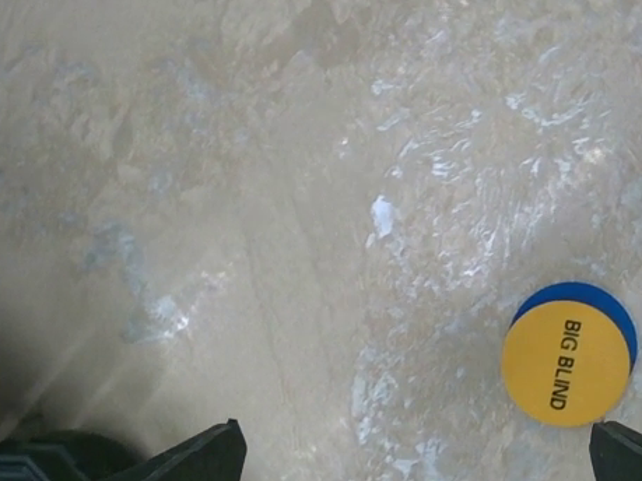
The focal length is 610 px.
> Using depth, how far is the worktop @ (242, 151) from the spot at (344, 431)? Tell me briefly.
That's roughly 12cm.
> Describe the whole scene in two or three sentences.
A yellow disc printed with "BIG BLIND" in black letters rests on a blue disc at the right side of a beige, mottled surface. The surface has a textured, shiny finish that reflects light in patches. Dark gripper parts show at the bottom left and bottom right corners.
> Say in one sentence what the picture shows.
The picture shows a yellow "BIG BLIND" disc overlapping a blue one on a glossy beige surface, with parts of a dark gripper at the bottom edge.
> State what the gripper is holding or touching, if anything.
The gripper doesn't appear to be holding anything.
